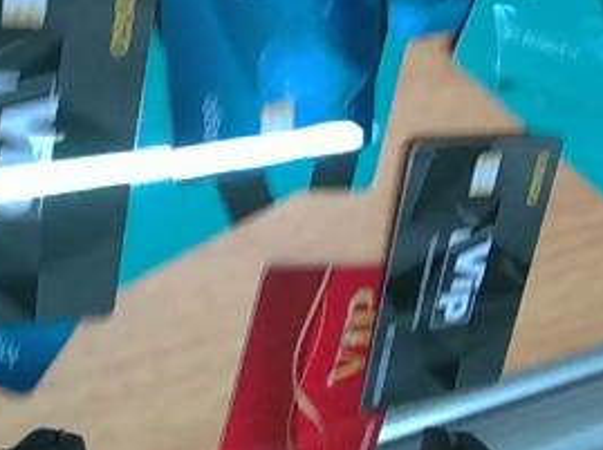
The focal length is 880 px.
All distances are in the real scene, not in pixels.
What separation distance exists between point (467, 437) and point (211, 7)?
0.122 metres

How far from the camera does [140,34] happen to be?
0.595 feet

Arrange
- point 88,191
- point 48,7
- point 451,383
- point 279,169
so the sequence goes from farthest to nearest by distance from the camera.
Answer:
point 451,383 → point 279,169 → point 88,191 → point 48,7

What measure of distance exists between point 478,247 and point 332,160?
0.202 feet

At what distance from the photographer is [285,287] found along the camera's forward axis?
0.232 metres

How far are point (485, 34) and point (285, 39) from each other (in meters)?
0.057

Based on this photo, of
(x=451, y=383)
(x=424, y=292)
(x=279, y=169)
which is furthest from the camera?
(x=451, y=383)

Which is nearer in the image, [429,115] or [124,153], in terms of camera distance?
[124,153]

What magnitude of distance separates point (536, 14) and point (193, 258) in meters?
0.108

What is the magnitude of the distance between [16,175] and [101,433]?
7.6cm

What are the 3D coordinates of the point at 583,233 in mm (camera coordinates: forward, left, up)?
(280, -88, -2)

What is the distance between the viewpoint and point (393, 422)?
0.915 ft

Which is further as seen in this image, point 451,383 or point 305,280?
point 451,383

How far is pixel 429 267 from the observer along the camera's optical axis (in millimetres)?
252

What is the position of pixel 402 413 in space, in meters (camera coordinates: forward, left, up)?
(0.279, -0.031, -0.058)

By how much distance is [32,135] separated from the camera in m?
0.180

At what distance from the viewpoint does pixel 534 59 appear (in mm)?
235

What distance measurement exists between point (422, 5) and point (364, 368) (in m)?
0.106

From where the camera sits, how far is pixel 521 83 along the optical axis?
0.779 feet

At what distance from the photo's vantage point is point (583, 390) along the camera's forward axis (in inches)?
12.51

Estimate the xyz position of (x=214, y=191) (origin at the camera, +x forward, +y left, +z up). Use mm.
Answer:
(207, 21, 8)

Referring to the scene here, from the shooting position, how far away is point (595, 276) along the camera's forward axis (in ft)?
0.957

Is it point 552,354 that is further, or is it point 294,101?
point 552,354
